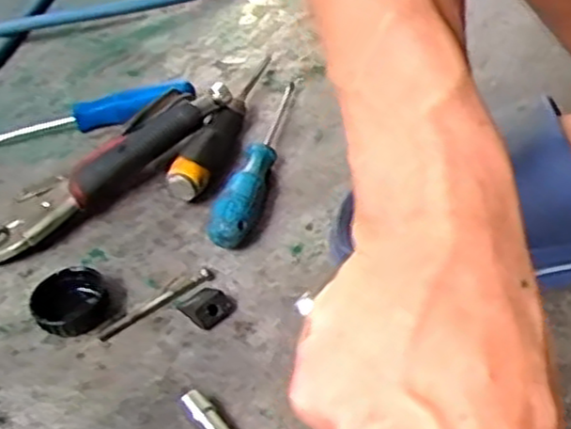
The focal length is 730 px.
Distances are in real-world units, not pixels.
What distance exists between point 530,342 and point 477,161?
2.51 inches

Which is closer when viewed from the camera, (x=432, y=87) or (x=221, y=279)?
(x=432, y=87)

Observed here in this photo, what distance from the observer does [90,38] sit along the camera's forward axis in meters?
0.76

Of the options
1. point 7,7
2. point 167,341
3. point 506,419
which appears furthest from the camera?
point 7,7

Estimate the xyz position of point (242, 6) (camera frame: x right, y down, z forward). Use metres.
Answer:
(-0.046, -0.223, 0.777)

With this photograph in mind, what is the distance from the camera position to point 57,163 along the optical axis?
23.76 inches

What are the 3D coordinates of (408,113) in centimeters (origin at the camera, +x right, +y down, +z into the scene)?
(4.4, -3.6, 25.8)

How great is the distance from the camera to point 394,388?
0.24 m

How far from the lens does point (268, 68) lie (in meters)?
0.66

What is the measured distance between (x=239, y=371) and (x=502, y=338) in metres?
0.21

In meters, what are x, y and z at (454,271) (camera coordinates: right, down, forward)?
(0.057, 0.019, 0.242)

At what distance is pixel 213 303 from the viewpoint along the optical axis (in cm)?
44.3

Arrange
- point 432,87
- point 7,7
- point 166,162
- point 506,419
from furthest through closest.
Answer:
point 7,7
point 166,162
point 432,87
point 506,419

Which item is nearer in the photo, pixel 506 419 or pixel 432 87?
pixel 506 419

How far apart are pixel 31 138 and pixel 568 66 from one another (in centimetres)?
47.2

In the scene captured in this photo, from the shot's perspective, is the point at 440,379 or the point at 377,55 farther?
the point at 377,55

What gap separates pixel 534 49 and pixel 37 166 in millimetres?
436

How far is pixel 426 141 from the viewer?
253mm

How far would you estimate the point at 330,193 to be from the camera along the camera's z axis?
0.52m

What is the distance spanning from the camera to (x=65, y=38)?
755 millimetres

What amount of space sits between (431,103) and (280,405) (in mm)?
207

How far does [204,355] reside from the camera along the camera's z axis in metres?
0.43
